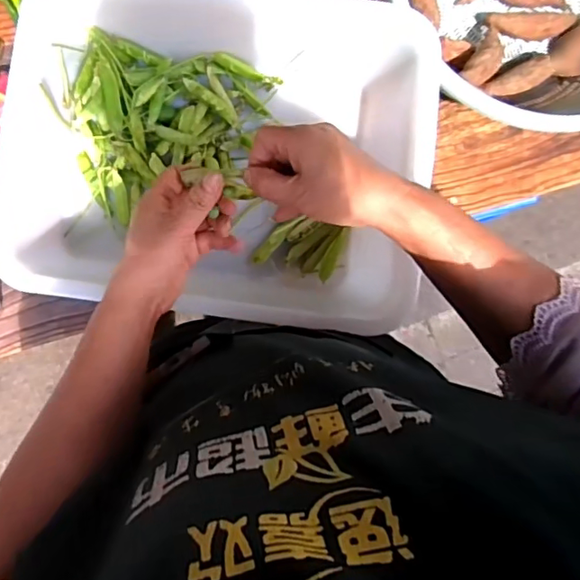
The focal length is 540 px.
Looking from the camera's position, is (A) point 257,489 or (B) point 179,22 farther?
(B) point 179,22

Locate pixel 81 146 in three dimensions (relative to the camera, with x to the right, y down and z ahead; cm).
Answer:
(-23.0, -15.8, 55.0)

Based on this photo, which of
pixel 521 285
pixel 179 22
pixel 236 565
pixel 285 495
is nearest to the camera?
pixel 236 565

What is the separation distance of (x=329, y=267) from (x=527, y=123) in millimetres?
235

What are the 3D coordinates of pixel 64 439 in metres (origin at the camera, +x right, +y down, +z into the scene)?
(-0.149, 0.096, 0.349)

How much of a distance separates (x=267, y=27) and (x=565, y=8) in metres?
0.362

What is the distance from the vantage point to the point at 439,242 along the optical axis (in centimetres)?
36.4

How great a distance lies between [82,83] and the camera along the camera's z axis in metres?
0.544

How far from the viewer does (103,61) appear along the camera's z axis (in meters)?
0.539

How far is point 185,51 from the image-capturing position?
564 mm

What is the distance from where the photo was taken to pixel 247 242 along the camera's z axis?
0.596 metres

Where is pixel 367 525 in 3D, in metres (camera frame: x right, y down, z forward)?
(0.027, 0.089, 0.231)

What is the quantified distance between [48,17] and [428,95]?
0.363 m

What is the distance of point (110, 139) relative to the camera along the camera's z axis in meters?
0.540

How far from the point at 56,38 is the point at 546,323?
0.480m

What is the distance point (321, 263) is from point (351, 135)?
15.4cm

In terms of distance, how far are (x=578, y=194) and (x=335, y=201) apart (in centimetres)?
134.0

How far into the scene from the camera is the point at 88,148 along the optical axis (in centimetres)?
55.7

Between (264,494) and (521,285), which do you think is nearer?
(264,494)

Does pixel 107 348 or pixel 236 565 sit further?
pixel 107 348

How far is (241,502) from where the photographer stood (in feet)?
0.808

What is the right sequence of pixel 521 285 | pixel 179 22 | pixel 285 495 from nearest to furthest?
pixel 285 495 < pixel 521 285 < pixel 179 22

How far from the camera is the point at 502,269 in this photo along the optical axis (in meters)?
0.362
